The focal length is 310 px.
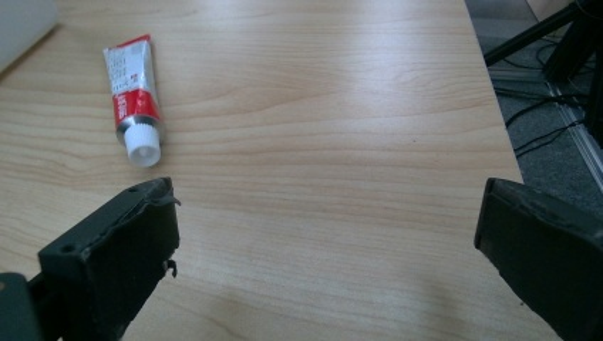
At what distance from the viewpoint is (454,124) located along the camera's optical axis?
156 millimetres

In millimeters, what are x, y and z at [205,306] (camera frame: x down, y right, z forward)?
(47, -33, 107)

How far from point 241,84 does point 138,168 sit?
0.077m

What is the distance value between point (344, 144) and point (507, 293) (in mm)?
87

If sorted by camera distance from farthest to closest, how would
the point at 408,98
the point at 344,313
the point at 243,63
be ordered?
1. the point at 243,63
2. the point at 408,98
3. the point at 344,313

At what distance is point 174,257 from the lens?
11.8 centimetres

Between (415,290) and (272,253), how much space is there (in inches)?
2.08

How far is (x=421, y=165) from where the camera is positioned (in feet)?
0.462

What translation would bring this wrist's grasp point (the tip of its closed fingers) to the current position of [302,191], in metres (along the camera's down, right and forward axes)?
(0.003, -0.008, 0.023)

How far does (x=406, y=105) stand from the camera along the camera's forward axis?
6.58 inches

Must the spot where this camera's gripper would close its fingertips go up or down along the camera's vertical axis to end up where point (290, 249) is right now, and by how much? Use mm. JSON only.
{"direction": "down", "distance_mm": 24}

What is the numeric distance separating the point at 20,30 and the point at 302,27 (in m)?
0.200

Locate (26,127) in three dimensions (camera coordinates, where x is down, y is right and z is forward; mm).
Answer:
(-25, -157, 176)

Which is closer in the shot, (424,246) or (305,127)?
(424,246)

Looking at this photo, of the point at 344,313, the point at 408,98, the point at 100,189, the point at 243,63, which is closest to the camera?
the point at 344,313

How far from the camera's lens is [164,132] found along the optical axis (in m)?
0.157

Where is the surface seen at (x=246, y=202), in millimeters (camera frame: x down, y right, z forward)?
(14, -23, 134)

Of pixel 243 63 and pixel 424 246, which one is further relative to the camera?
pixel 243 63

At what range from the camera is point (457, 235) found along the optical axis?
11.8cm

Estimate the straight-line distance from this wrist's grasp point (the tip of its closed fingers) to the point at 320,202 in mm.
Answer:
21

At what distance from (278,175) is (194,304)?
63mm

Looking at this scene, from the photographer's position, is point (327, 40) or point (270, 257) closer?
point (270, 257)

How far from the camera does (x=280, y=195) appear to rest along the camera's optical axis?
0.135 m

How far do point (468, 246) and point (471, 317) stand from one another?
2.6cm

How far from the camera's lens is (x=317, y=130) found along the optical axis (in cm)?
15.9

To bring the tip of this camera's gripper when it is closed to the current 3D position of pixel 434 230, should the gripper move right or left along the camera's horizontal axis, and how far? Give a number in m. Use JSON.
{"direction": "right", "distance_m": 0.043}

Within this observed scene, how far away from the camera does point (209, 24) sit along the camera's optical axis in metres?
0.240
